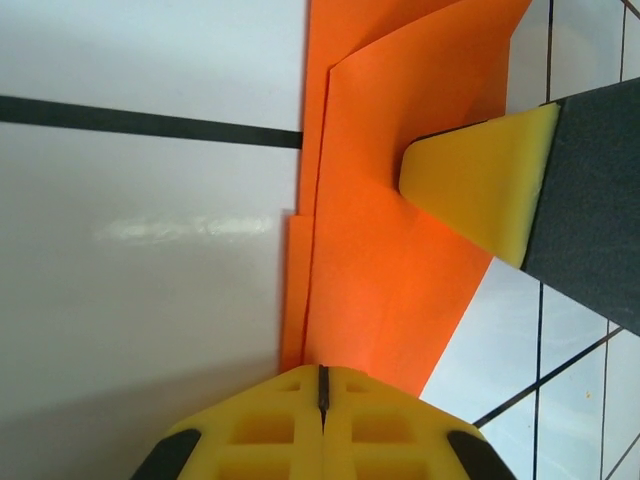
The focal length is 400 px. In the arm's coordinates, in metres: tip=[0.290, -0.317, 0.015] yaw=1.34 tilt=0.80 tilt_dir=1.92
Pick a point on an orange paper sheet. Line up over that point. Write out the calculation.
Orange paper sheet: pixel (401, 70)
Where the gripper would land: (308, 378)
Offset right in the picture ≈ 0.029 m
Offset up in the picture ≈ 0.081 m
Picture right, in the arm's axes = (cos(yaw), sin(yaw)) = (cos(1.34), sin(1.34)) = (0.229, 0.973)
Picture up, in the arm's axes = (-sin(yaw), cos(yaw)) = (-0.973, 0.229)
Move = offset right · picture right + offset up · picture up = 0.029 · (0.229, 0.973) + 0.081 · (-0.973, 0.229) = (-0.072, 0.047) m
Goal = tip + move = (0.290, -0.317) + (-0.072, 0.047) = (0.218, -0.270) m
Distance to move = √((-0.072)² + 0.047²) = 0.086 m
Already lined up (within 0.02 m)? 0.086 ≥ 0.02, so no
